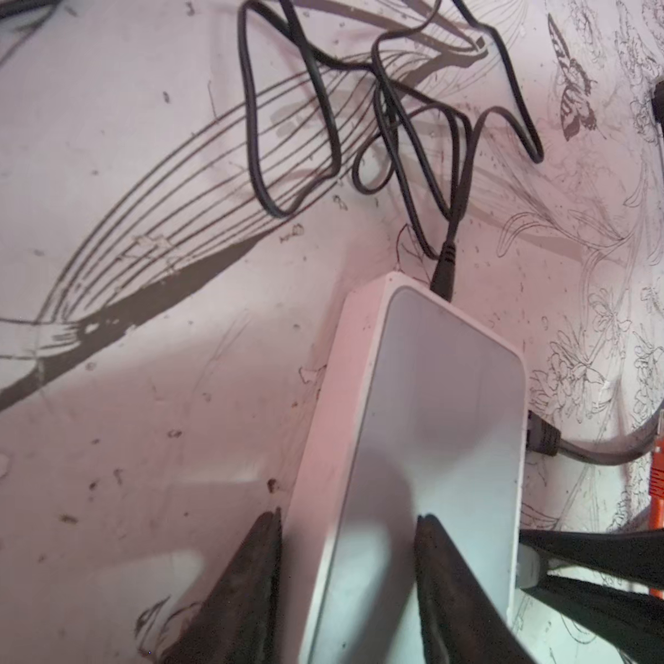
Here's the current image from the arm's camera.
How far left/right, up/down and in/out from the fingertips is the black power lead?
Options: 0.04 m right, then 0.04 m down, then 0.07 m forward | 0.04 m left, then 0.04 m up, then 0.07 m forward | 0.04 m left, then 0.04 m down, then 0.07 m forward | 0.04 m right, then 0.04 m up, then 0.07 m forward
0.04 m right, then 0.04 m up, then 0.07 m forward
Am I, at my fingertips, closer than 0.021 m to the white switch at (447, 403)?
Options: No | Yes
No
